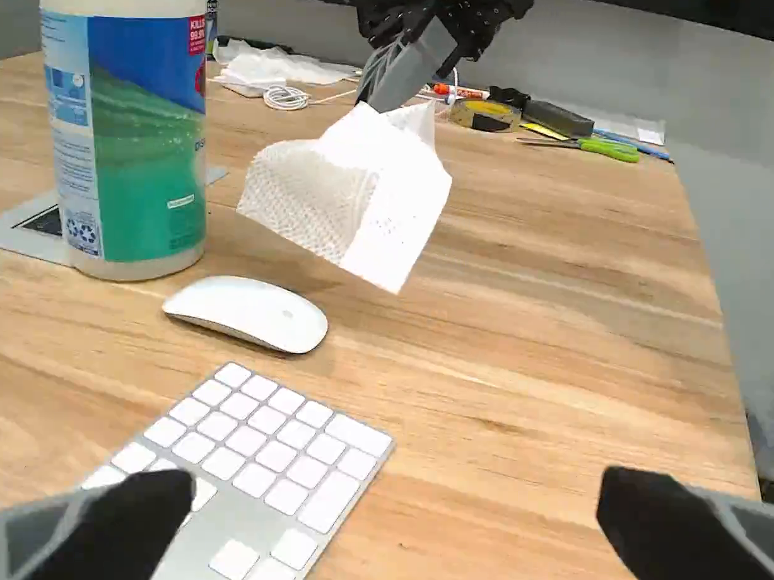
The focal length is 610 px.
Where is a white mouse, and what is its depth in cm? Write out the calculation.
Position in the image: (245, 314)
Endpoints: (182, 288), (326, 335)
Apparent span = √((326 − 182)² + (335 − 288)²) = 151 px
Actual span ≈ 10.7 cm
Distance = focal length × actual span ÷ apparent span = 610 × 10.7 ÷ 151 = 43.2 cm
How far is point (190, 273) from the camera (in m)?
0.466
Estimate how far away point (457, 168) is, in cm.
76.9
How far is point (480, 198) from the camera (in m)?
0.686
